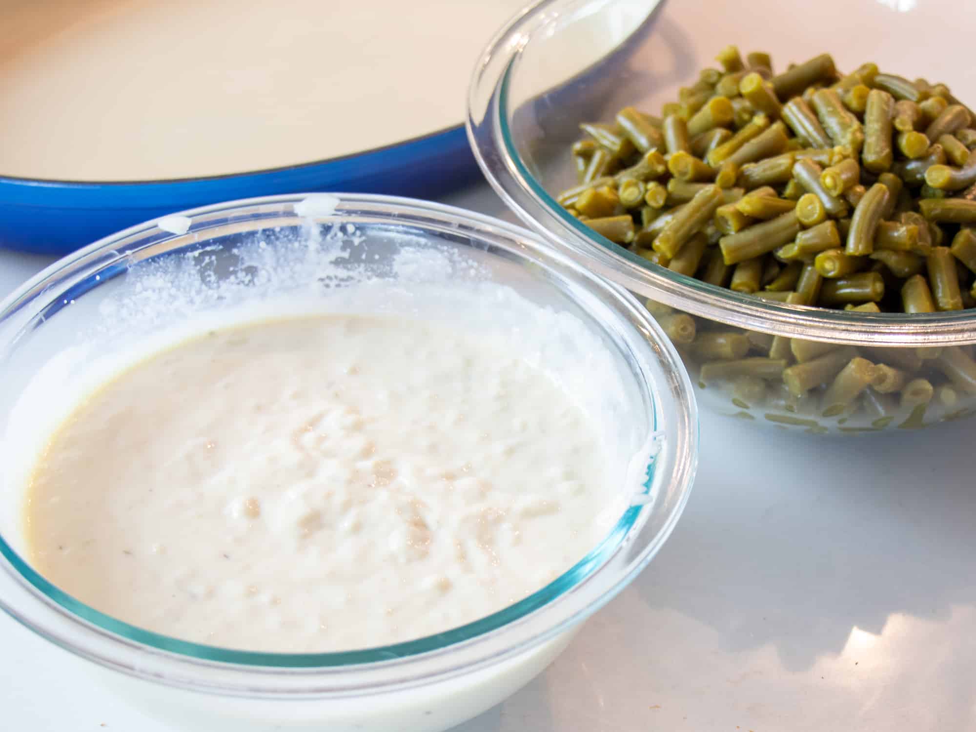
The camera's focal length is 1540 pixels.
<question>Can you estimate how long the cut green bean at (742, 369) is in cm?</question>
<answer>About 3.1 cm.</answer>
